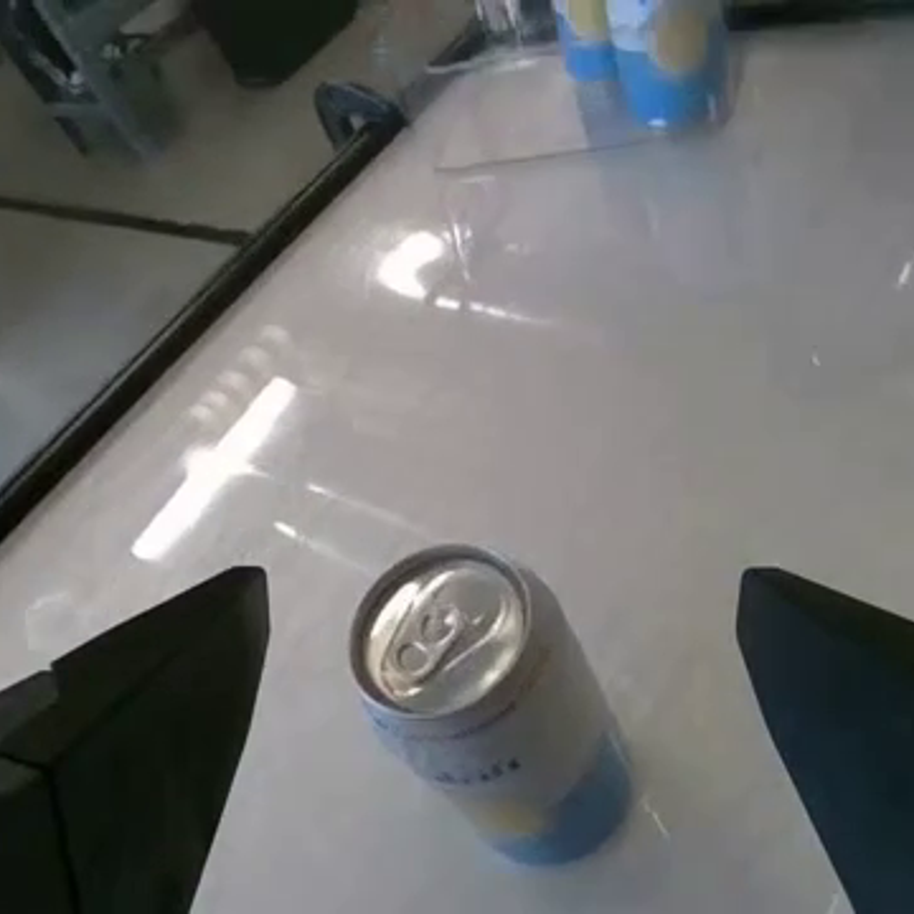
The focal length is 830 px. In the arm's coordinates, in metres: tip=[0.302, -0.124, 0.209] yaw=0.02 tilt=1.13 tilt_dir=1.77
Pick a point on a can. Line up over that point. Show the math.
Can: at (481, 696)
Spot straight below the gripper: below the image
Error right in the image ≈ -0.036 m
Error up in the image ≈ 0.041 m
Image right, in the arm's axes = (cos(yaw), sin(yaw)) = (cos(0.02), sin(0.02)) = (1.000, 0.020)
Image up, in the arm's axes = (-sin(yaw), cos(yaw)) = (-0.020, 1.000)
Move = error right · image right + error up · image up = -0.036 · (1.000, 0.020) + 0.041 · (-0.020, 1.000) = (-0.037, 0.040) m
New position = tip + move = (0.302, -0.124) + (-0.037, 0.040) = (0.265, -0.084) m
Distance to move = √((-0.037)² + 0.040²) = 0.054 m
Lined up before the move (within 0.02 m)? 0.054 ≥ 0.02, so no
